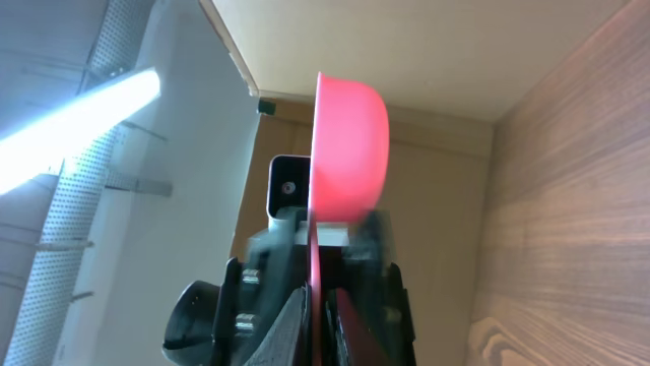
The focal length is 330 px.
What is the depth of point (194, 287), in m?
0.245
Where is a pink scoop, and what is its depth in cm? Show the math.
Location: (350, 116)
Edge pixels: (345, 221), (355, 82)
Span in the image = sqrt((355 - 345)^2 + (221 - 82)^2) = 139 px
Actual span: about 6.1 cm
Distance = focal length * actual span / span in the image = 330 * 6.1 / 139 = 14.5 cm
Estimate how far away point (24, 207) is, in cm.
174.9
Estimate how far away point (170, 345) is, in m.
0.227
